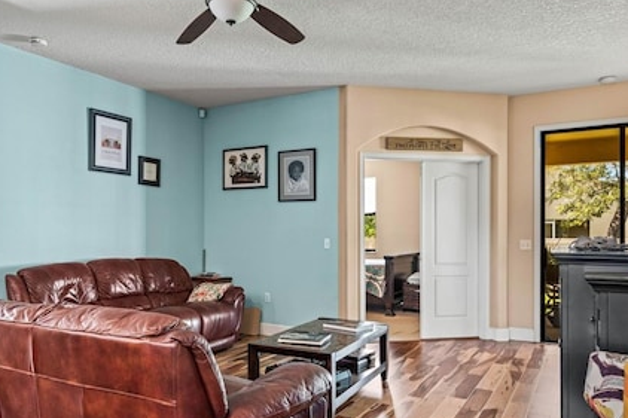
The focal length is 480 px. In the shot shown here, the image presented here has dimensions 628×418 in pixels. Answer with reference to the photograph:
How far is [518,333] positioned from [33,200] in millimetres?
5405

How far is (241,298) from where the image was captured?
502 cm

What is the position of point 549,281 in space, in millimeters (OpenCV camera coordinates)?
(2713, 861, 5892)

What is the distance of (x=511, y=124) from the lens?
599 cm

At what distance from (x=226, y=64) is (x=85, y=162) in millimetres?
1739

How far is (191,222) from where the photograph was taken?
6116 mm

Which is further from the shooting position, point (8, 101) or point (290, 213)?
point (290, 213)

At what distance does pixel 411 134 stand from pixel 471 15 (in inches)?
82.0

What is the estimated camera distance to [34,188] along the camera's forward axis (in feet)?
13.8

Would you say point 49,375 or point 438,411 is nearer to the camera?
point 49,375

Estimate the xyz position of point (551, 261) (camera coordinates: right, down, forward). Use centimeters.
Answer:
(271, 62, 587)

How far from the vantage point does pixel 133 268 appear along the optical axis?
4.79 m

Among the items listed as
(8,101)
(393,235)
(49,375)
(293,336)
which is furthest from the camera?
(393,235)

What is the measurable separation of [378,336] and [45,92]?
3.70m

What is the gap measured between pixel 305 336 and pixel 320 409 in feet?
4.14

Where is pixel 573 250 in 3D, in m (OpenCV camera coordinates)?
(1.21, 0.20, 2.41)

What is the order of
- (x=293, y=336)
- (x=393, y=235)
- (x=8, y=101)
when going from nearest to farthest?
(x=293, y=336), (x=8, y=101), (x=393, y=235)

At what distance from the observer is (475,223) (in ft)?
19.4

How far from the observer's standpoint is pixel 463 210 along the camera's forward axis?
5.92m

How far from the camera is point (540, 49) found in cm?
449

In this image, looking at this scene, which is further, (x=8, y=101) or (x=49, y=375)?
(x=8, y=101)

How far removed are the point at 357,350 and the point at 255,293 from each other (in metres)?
2.54

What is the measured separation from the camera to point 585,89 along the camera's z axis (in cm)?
571
